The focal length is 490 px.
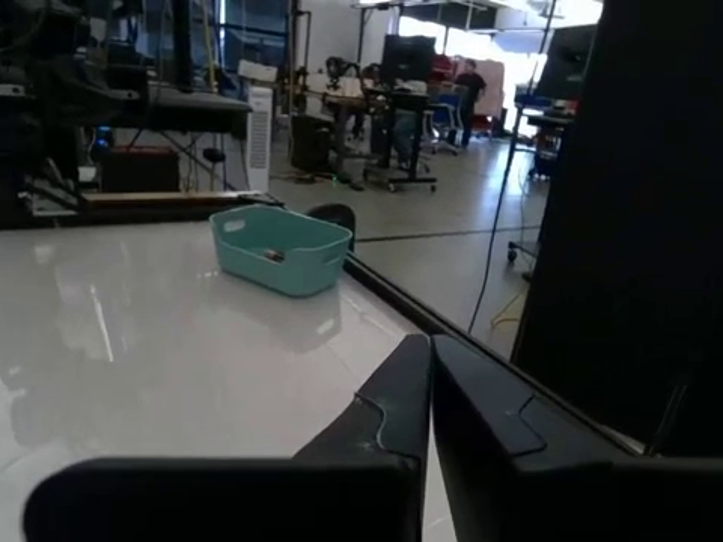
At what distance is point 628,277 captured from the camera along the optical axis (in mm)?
1447

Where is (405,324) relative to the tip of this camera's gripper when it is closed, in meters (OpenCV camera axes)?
(0.031, 0.036, 0.394)

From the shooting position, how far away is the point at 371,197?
174.20 inches

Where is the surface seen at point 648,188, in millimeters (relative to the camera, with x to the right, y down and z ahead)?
(820, -235, 1363)

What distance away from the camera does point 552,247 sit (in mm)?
1573

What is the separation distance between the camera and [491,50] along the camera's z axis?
217.41 inches

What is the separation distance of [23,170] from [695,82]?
1.50 m

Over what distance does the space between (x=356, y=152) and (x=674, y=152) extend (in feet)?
12.66

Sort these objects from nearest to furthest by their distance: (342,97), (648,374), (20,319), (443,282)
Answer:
(20,319)
(648,374)
(443,282)
(342,97)

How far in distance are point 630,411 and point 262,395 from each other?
1.54 meters

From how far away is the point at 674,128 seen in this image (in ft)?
4.26

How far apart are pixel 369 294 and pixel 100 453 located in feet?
1.06

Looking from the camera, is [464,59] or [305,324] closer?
[305,324]

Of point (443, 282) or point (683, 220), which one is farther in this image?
point (443, 282)

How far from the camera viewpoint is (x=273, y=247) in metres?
0.65

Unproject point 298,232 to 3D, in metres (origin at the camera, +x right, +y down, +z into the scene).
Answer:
(-0.080, -0.049, 0.633)

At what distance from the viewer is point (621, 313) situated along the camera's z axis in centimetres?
148.0

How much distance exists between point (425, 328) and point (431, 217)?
362.0 cm

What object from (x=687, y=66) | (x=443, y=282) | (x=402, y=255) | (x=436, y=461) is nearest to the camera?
(x=436, y=461)

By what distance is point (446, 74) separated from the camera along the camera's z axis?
536.3 centimetres

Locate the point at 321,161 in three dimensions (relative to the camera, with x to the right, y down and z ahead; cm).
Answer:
(-39.8, -109.9, 496.2)

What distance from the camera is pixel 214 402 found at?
356 mm

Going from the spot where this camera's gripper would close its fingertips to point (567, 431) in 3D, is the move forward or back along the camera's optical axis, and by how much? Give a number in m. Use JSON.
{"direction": "back", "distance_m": 0.045}

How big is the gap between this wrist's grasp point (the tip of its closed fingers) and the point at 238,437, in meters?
0.25

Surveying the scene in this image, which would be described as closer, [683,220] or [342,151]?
[683,220]

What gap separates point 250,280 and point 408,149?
4.54 meters

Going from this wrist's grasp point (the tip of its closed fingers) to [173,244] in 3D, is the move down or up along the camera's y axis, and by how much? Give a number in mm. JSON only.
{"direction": "up", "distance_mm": 53}
